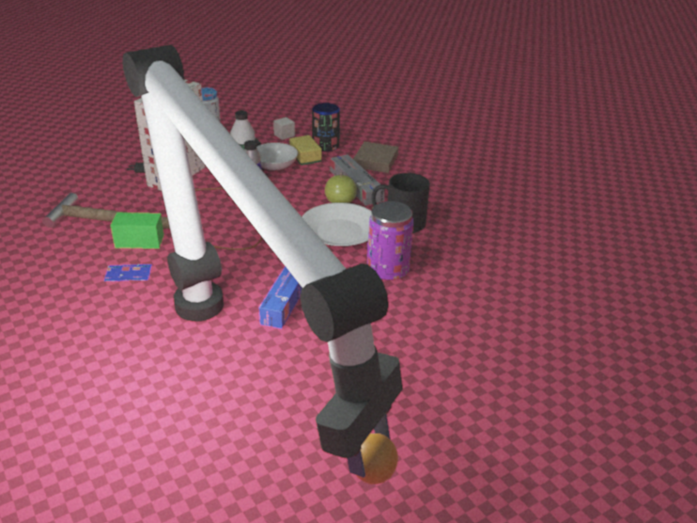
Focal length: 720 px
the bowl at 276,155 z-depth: 6 feet.
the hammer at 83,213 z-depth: 5 feet.
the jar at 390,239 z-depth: 5 feet.
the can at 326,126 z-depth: 6 feet.
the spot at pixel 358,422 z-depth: 3 feet.
